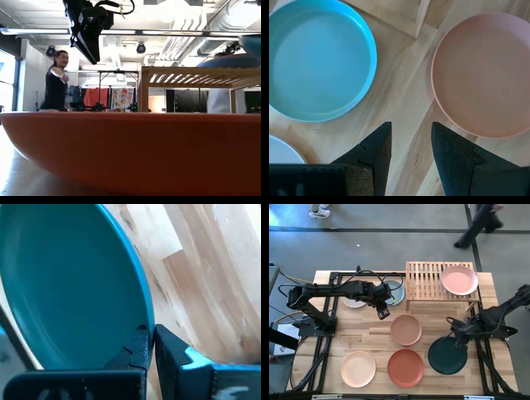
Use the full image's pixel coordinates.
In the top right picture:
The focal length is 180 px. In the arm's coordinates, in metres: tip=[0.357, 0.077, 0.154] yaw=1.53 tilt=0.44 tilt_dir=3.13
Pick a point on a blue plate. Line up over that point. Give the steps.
Blue plate: pixel (312, 59)
Going straight down, the gripper lands at: (406, 122)
Error right in the picture ≈ -0.147 m
Error up in the picture ≈ 0.099 m
Picture right, in the arm's axes = (cos(yaw), sin(yaw)) = (cos(1.53), sin(1.53)) = (0.041, 0.999)
Picture up, in the arm's axes = (-sin(yaw), cos(yaw)) = (-0.999, 0.041)
Move = error right × picture right + error up × picture up = -0.147 × (0.041, 0.999) + 0.099 × (-0.999, 0.041) = (-0.105, -0.143) m
Goal = tip + move = (0.357, 0.077) + (-0.105, -0.143) = (0.252, -0.066) m
Length of the move = √((-0.105)² + (-0.143)²) = 0.177 m
Already lined up (within 0.02 m)? 0.177 ≥ 0.02, so no
